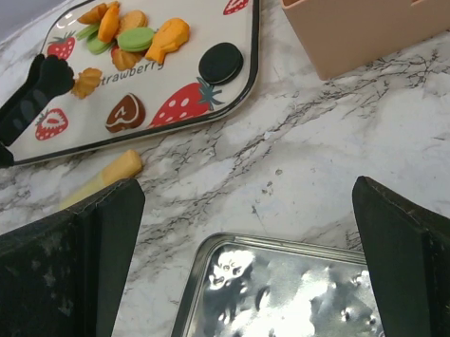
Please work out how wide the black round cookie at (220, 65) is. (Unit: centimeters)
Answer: 4.4 centimeters, roughly.
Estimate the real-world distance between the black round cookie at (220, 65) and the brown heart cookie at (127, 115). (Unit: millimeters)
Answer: Straight line: 116 millimeters.
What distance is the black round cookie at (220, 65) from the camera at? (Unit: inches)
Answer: It's about 14.3 inches away.
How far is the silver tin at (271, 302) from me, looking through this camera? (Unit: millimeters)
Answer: Somewhere near 253 millimeters.
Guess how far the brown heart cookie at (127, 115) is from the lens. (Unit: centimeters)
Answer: Approximately 39.2 centimeters.
